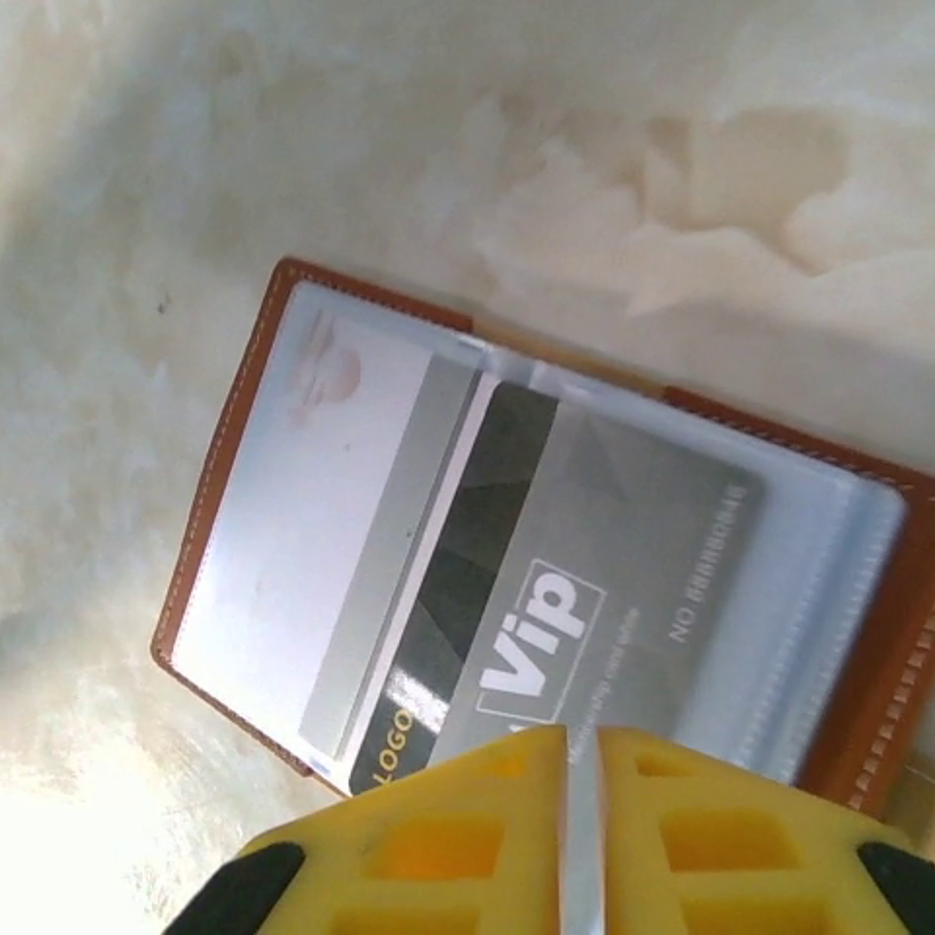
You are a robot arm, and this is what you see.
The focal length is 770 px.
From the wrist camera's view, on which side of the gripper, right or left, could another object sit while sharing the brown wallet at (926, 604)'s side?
right

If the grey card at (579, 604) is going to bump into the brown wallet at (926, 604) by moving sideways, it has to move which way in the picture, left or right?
right

